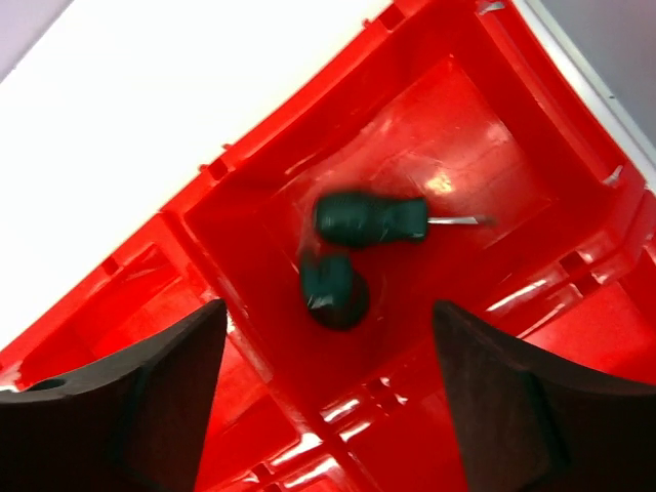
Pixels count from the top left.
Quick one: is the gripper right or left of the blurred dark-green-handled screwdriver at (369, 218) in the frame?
Left.
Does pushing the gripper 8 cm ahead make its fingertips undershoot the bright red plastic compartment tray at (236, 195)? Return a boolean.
False
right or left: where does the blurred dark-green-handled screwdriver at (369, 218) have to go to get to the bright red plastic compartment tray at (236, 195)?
Left.
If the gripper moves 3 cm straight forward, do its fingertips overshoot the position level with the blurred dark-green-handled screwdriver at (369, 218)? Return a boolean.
False
